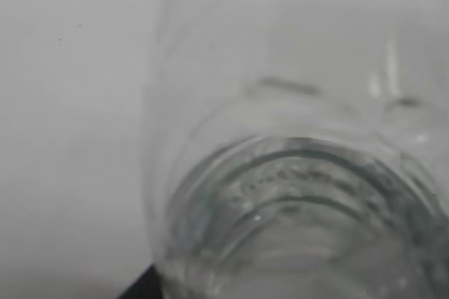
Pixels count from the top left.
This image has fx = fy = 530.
Q: How far ahead of your fingertips is the bottle located at column 330, row 87, counting only the way the gripper faces?
A: about 18.5 centimeters
Q: Left or right of the claw is the bottle located at column 330, row 87?
A: right
